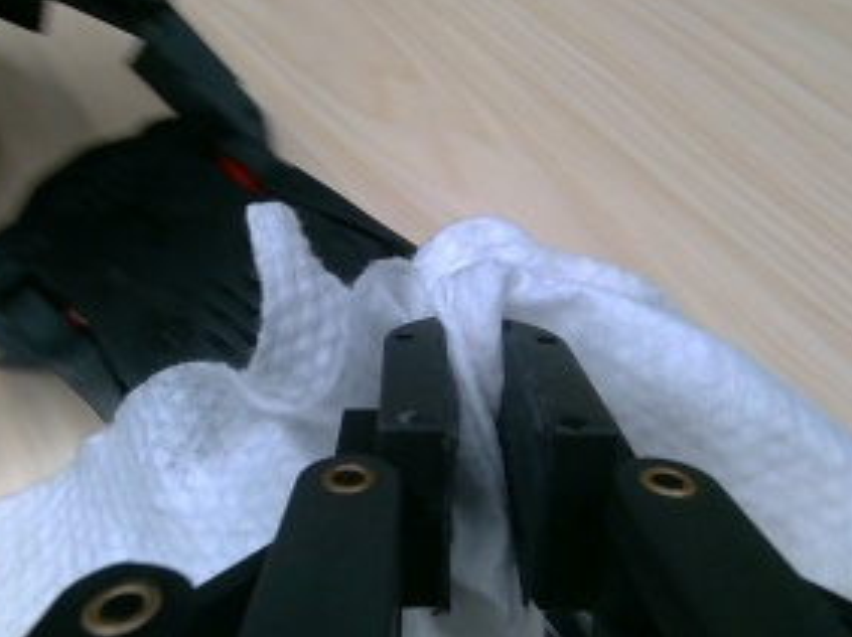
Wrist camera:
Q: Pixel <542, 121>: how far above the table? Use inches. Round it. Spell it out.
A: Zero inches.
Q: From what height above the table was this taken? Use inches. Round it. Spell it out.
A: Six inches.
